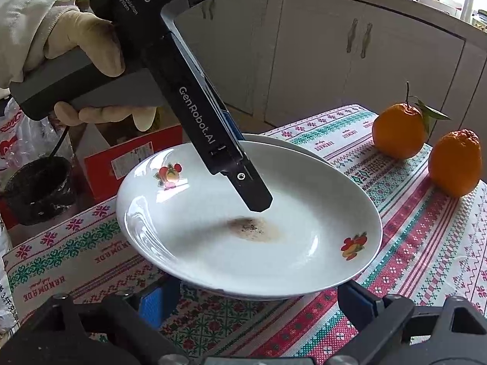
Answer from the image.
**Question:** What is the longest measurement of the brown stain at (248, 228) (metres)?
**Answer:** about 0.032 meters

**Question:** How far do you reckon the brown stain at (248, 228) is from the white plate at (182, 216) (metres)?
**Answer:** about 0.044 meters

